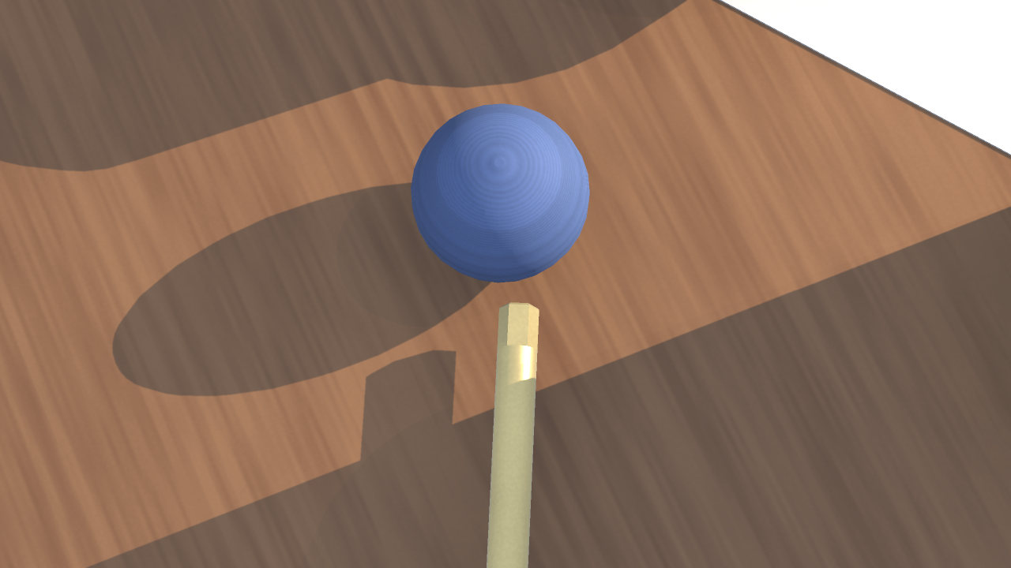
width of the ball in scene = 0.039 meters.
